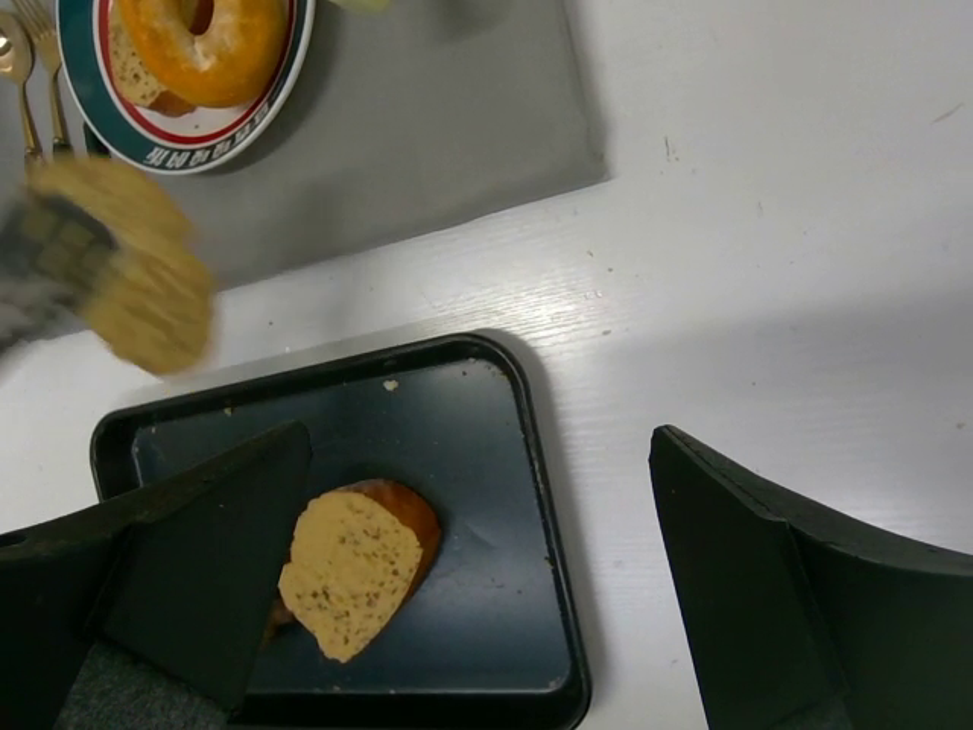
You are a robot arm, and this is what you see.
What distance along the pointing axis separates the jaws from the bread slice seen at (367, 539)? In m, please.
Still 0.068 m.
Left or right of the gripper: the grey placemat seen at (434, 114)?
I'm going with left.
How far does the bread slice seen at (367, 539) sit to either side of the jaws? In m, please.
That's 0.075 m to the left.
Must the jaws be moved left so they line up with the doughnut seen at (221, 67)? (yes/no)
Yes
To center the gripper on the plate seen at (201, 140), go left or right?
Left, I think.
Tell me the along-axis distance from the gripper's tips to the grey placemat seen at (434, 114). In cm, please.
About 23.8 cm.
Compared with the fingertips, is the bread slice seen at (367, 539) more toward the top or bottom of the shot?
The bread slice seen at (367, 539) is closer to the bottom edge than the fingertips.
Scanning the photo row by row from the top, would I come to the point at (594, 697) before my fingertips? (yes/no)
No.
